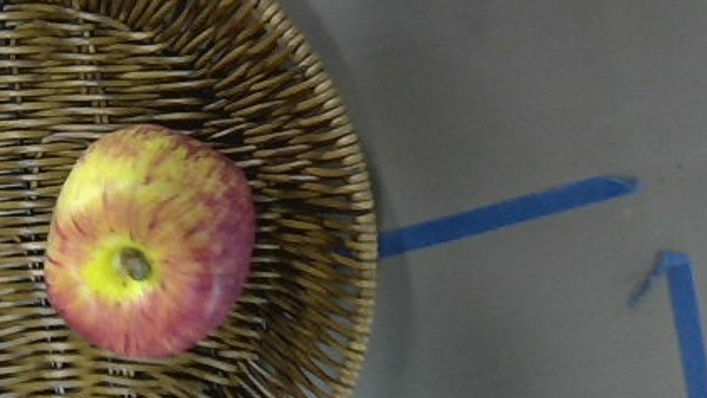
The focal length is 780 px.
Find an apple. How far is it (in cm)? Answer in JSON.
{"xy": [151, 229], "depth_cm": 22.7}
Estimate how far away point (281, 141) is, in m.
0.274
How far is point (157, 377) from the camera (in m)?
0.296
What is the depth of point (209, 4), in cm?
26.0
